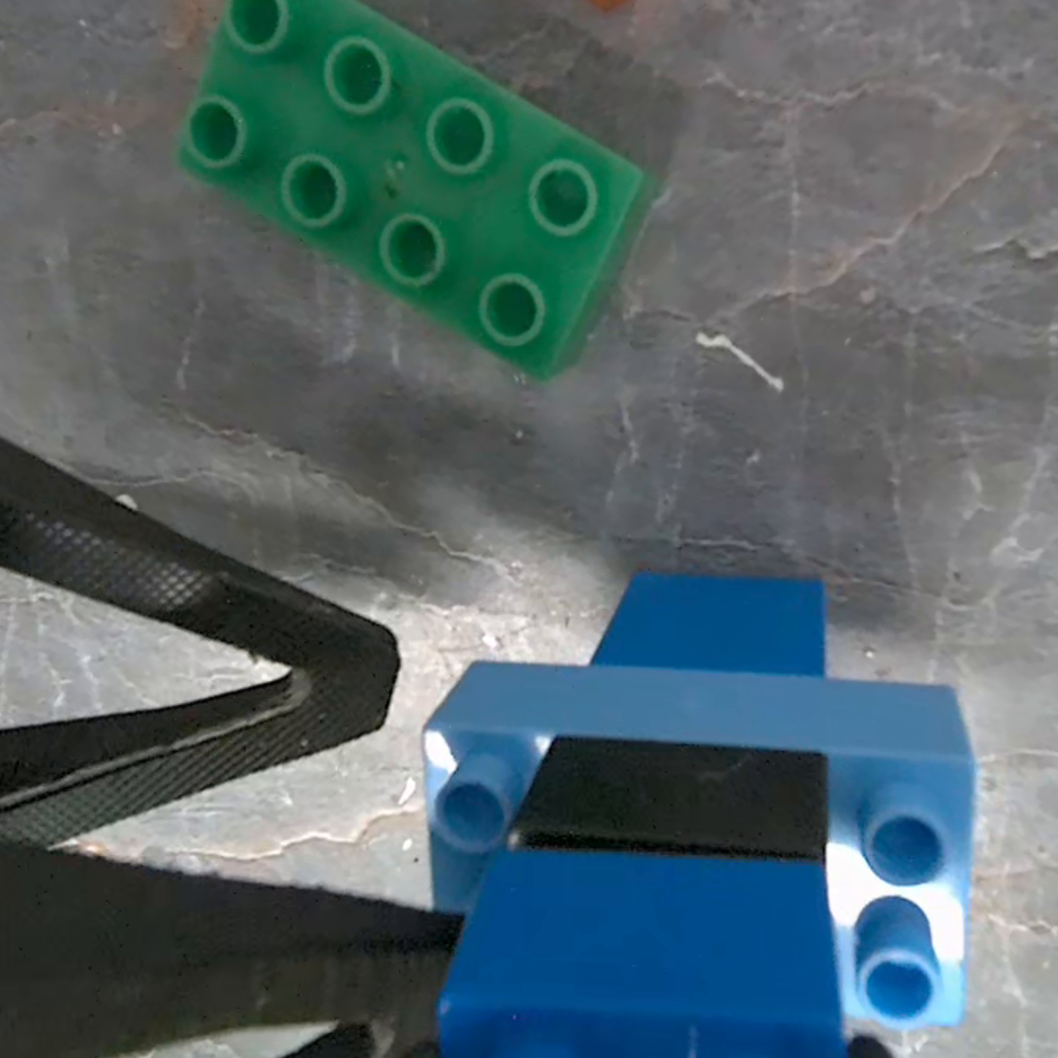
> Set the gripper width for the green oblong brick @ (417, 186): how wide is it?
31 millimetres
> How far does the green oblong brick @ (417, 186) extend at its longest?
65 millimetres
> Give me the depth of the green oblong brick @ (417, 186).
150 millimetres
